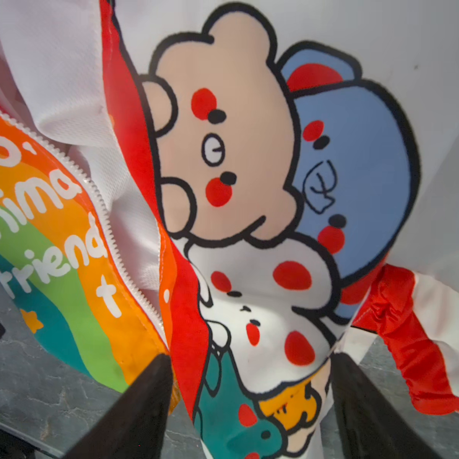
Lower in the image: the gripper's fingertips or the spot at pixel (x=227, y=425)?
In the image, the spot at pixel (x=227, y=425) appears lower than the gripper's fingertips.
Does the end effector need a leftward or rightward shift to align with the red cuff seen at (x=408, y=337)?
Going by the photo, right.
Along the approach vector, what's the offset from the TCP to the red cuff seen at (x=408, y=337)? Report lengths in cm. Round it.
Approximately 3 cm.
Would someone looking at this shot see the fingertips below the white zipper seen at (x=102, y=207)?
Yes.
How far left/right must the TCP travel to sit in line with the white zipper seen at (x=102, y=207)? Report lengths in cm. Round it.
Roughly 11 cm left for the white zipper seen at (x=102, y=207).
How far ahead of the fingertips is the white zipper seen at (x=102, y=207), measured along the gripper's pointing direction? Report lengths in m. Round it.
0.11 m in the pointing direction.
